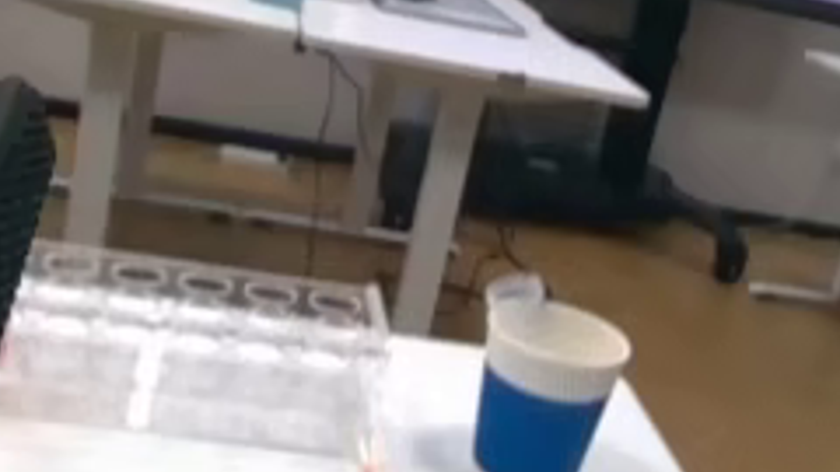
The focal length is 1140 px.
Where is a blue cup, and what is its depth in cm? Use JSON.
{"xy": [558, 351], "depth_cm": 64.3}
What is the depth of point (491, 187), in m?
3.46
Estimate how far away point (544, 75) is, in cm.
191.8
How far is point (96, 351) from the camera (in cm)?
60.4
